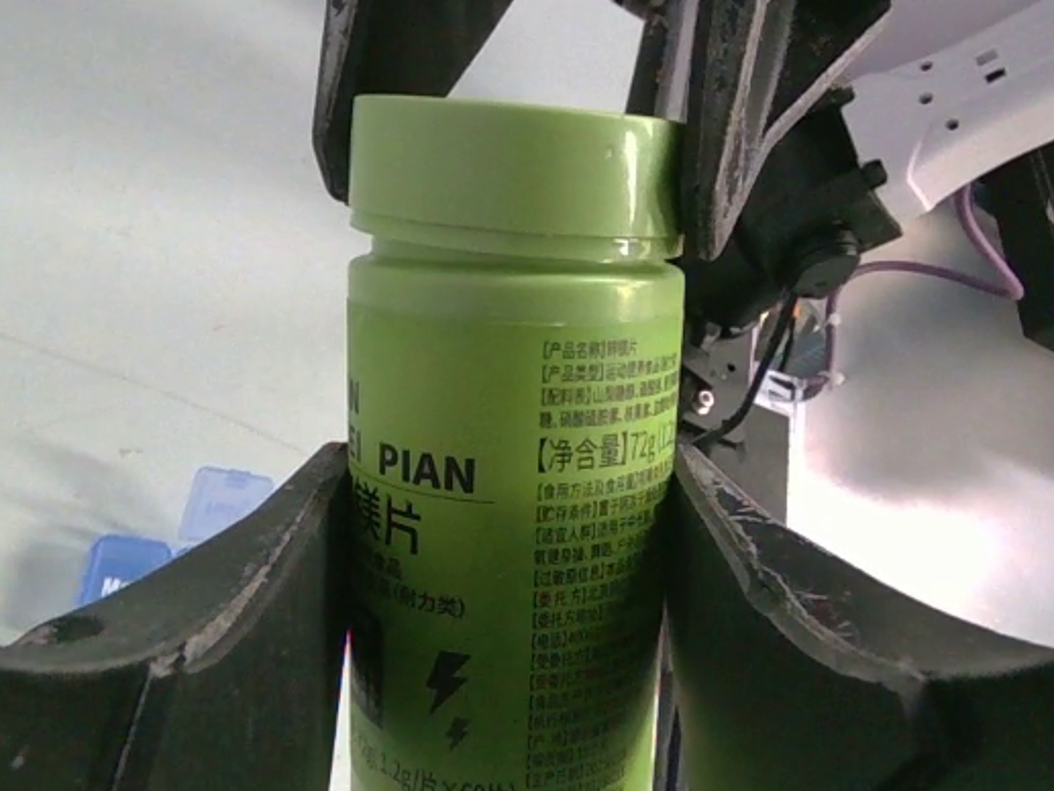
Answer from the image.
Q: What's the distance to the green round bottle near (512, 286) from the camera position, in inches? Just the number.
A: 4.2
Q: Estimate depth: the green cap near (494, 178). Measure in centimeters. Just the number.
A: 10.7
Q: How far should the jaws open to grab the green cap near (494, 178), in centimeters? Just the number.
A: 1.7
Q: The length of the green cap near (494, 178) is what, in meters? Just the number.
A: 0.042
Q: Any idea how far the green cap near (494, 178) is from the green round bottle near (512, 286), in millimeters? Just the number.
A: 13
